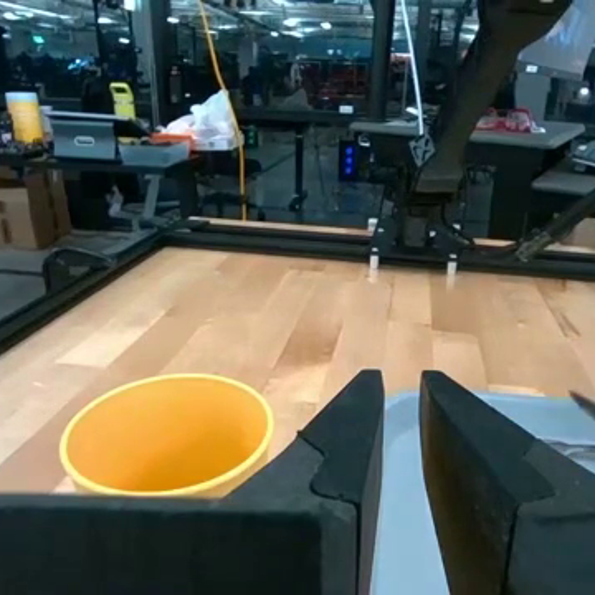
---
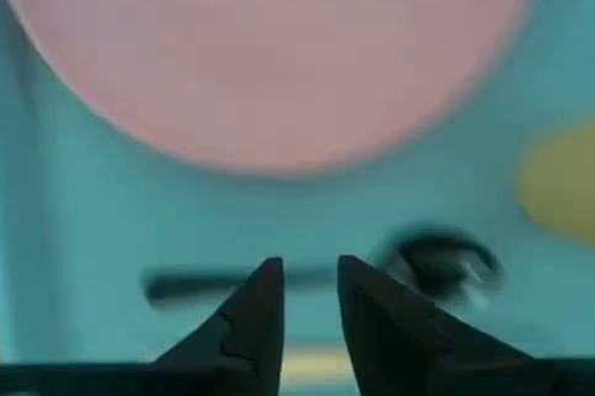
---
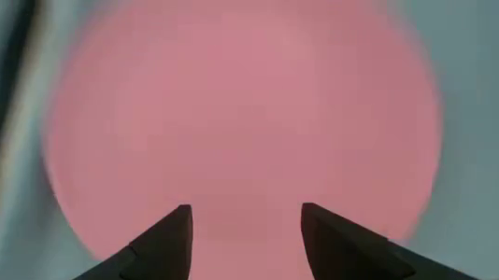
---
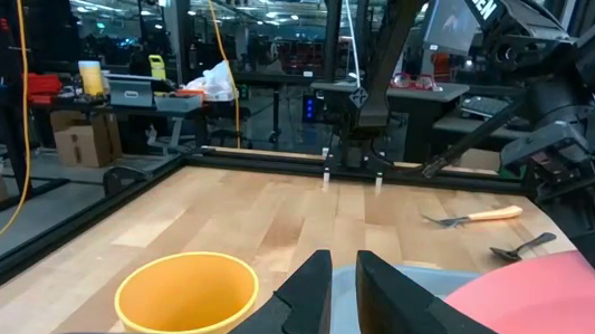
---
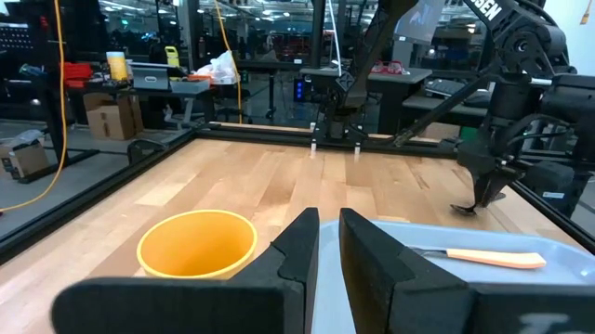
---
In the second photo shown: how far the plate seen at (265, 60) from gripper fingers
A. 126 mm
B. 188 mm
A.
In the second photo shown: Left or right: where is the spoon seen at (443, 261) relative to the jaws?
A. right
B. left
A.
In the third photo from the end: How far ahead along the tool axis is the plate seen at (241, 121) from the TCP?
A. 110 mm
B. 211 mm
A.
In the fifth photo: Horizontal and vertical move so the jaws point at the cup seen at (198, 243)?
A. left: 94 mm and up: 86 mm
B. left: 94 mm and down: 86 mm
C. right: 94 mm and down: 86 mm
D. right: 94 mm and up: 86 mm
B.
